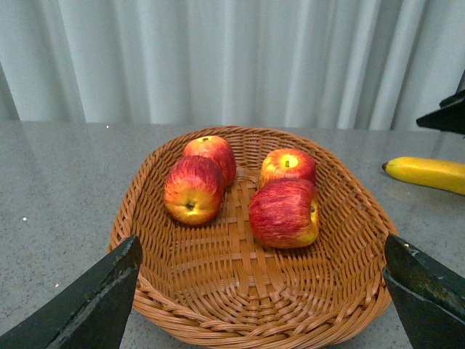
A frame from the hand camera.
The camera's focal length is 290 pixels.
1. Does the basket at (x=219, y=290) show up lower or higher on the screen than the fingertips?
lower
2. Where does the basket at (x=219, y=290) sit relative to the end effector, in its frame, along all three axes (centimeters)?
2.0 to the left, 13.8 down, 9.0 forward
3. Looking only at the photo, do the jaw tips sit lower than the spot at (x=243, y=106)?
yes
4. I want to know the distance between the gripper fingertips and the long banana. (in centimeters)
42.7
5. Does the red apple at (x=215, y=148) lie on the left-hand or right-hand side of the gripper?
left
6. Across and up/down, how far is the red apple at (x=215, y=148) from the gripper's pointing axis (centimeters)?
2.9 to the left, 7.6 down
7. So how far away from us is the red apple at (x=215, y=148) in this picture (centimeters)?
35.4
